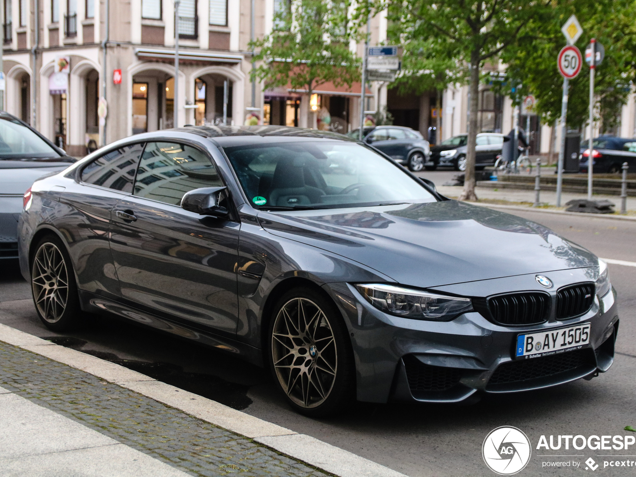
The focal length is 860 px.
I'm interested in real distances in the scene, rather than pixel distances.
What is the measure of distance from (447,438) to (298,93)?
3990 cm

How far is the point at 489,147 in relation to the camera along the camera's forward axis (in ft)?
112

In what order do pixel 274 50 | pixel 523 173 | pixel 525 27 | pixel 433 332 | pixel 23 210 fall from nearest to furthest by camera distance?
1. pixel 433 332
2. pixel 23 210
3. pixel 525 27
4. pixel 523 173
5. pixel 274 50

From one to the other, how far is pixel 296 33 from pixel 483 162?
1022 centimetres

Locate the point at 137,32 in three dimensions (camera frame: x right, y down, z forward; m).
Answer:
(-8.04, -9.16, 37.91)

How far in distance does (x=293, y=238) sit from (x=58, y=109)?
39848 millimetres

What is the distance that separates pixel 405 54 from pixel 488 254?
131 feet

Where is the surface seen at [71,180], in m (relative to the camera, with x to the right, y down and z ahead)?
(-1.83, -0.43, 6.32)

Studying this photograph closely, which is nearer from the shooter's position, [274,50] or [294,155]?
[294,155]

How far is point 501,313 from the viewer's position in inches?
159

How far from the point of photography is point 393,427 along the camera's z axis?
4.26 m

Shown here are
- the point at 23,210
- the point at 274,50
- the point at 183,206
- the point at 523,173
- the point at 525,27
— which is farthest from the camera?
the point at 274,50

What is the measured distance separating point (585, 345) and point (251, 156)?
2223 millimetres

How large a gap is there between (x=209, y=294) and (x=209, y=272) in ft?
0.43

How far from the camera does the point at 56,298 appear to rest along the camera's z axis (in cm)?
614

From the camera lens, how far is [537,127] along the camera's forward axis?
53.9 m

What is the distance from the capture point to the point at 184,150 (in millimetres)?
5460

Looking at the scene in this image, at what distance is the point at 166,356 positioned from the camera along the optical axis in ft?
18.6

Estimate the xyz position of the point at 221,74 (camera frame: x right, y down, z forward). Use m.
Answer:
(-4.62, -7.86, 40.93)

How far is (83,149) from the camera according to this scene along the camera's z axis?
3977 cm

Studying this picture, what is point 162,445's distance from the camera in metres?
3.61

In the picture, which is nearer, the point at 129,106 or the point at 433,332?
the point at 433,332

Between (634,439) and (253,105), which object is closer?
(634,439)
